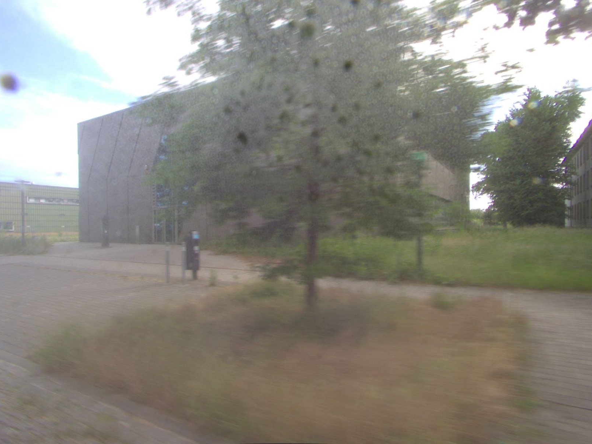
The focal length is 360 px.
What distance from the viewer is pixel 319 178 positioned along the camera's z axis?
3847mm

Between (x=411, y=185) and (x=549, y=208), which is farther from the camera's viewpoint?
(x=549, y=208)

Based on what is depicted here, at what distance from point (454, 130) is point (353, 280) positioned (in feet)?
21.7

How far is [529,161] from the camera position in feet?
140

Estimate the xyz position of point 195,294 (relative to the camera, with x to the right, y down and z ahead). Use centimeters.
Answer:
(-236, 163, 844)

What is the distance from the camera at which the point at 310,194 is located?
14.5ft

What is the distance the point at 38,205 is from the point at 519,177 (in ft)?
284

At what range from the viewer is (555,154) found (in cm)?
4099

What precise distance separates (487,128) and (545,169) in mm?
45101

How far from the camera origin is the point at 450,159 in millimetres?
4227

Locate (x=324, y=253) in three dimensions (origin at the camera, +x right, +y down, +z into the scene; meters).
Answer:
(0.46, 0.49, 5.91)

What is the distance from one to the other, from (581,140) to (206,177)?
2285 inches

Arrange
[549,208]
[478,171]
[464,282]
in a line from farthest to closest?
[549,208], [464,282], [478,171]

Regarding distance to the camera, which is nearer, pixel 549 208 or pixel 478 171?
pixel 478 171

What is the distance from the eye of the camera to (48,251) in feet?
70.2

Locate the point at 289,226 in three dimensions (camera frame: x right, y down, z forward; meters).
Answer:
(-0.09, 0.06, 4.67)

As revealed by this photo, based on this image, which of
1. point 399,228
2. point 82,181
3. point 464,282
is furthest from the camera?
point 82,181

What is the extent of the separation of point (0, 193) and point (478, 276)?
287 feet

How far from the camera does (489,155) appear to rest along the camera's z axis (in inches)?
174

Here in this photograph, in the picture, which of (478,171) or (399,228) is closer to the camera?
(478,171)

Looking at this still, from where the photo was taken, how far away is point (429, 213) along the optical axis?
5947 millimetres

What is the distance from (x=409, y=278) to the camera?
30.8ft

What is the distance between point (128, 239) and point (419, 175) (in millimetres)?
26875
